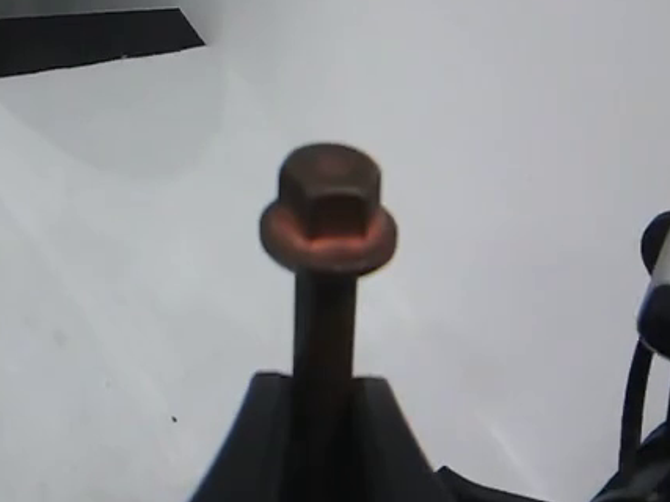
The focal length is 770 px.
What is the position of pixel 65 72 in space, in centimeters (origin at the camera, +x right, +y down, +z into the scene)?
(-21.3, -14.1, 60.1)

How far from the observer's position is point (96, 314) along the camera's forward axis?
465 mm

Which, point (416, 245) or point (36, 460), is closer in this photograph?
point (36, 460)

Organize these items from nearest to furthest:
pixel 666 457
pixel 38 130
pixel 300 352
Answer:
pixel 300 352 → pixel 666 457 → pixel 38 130

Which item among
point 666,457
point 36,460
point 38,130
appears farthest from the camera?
point 38,130

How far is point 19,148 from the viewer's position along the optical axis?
515 millimetres

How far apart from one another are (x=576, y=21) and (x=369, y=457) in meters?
0.522

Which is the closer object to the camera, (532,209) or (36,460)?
(36,460)

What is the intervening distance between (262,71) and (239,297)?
247 millimetres

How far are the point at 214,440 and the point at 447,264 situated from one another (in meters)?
0.268

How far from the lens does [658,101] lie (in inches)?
21.24

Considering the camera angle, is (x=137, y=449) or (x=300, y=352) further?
(x=137, y=449)

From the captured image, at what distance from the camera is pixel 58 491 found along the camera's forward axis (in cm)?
38.2

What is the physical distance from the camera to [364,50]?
0.646 m

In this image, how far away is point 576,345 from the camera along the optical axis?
2.015 feet

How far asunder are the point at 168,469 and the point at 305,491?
1.113ft

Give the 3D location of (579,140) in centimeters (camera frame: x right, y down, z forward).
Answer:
(18.1, -8.2, 58.0)

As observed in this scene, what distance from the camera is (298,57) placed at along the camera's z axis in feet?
2.229

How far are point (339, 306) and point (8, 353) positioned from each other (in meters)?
0.358

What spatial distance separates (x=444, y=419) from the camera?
620 millimetres

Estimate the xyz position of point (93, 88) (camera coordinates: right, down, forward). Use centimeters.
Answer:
(-19.4, -13.0, 61.0)

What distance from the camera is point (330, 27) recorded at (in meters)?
0.657

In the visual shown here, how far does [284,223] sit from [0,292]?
0.381 meters
